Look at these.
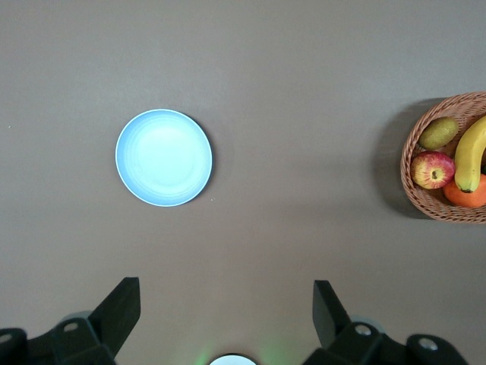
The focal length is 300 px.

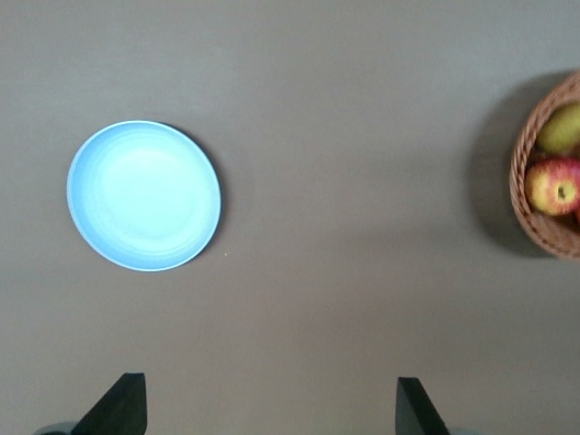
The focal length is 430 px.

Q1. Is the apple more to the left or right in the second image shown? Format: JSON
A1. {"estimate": "right"}

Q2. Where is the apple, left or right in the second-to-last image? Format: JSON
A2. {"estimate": "right"}

